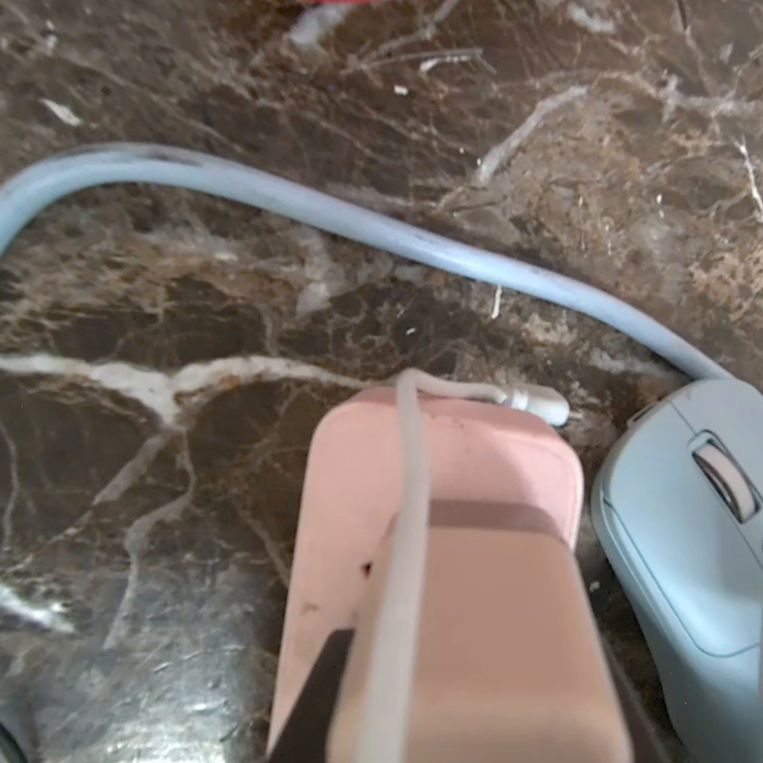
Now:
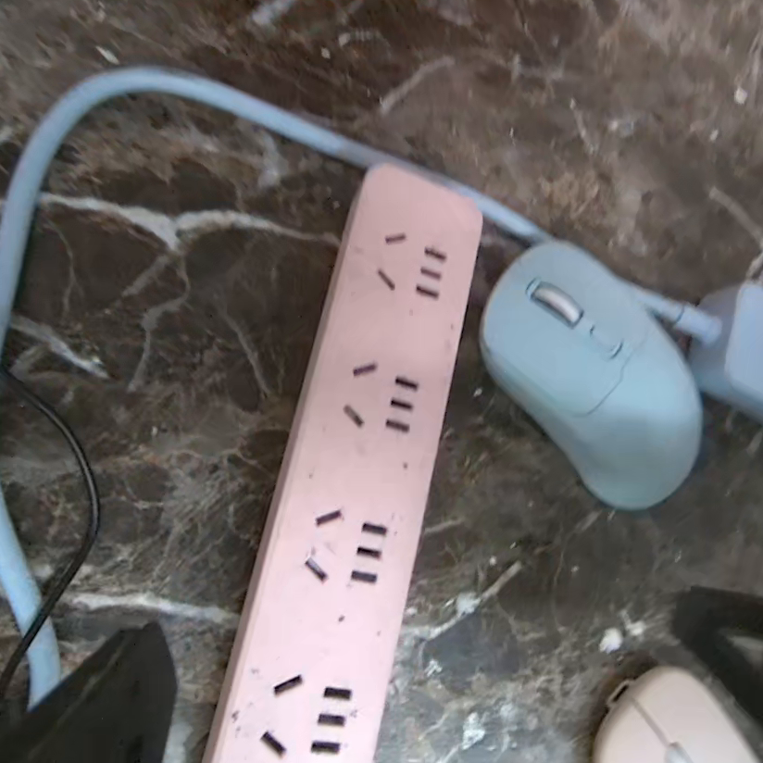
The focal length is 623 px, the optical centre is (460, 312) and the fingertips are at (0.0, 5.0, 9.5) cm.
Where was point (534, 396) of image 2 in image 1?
[658, 604]
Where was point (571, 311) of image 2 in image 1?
[744, 497]
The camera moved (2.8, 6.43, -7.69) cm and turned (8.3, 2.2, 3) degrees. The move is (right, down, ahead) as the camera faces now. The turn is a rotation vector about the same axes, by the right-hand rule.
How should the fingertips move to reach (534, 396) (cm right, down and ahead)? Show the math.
In image 1: (658, 604)
Lens distortion: small
With the camera's turn undone = (658, 604) rotated by (-8.3, -2.2, -3) degrees = (666, 707)
Disparity in y = 707 − 396 = 311 px
Pixels from centre = 707 − 312 = 395 px
Depth = (focal length × move down − pixels from centre × move ahead) / disparity = (623 × 6.43 − 395 × (-7.69)) / 311 = (4005.89 − (-3037.55)) / 311 = 7043.44 / 311 = 22.6 cm
Right of the camera ≈ 2.7 cm
Down from the camera ≈ 2.9 cm
Offset = (right, down, depth) − fingertips = (2.7, 2.9, 22.6) − (0.0, 5.0, 9.5) = (2.7, -2.1, 13.1) cm
Between the fingers? no
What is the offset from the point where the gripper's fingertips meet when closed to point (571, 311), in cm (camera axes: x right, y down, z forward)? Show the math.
In image 1: (744, 497)
Lens distortion: small
With the camera's turn undone = (744, 497) rotated by (-8.3, -2.2, -3) degrees = (742, 581)
Disparity in y = 581 − 311 = 270 px
Pixels from centre = 581 − 312 = 269 px
Depth = (focal length × move down − pixels from centre × move ahead) / disparity = (623 × 6.43 − 269 × (-7.69)) / 270 = (4005.89 − (-2068.61)) / 270 = 6074.5 / 270 = 22.5 cm
Right of the camera = (x − centre x) × depth / focal length = (571 − 460) × 22.5 / 623 = 4.0 cm
Down from the camera = (y − centre y) × depth / focal length = (311 − 312) × 22.5 / 623 = 0.0 cm
Offset = (right, down, depth) − fingertips = (4.0, 0.0, 22.5) − (0.0, 5.0, 9.5) = (4.0, -5.0, 13.0) cm
Between the fingers? no
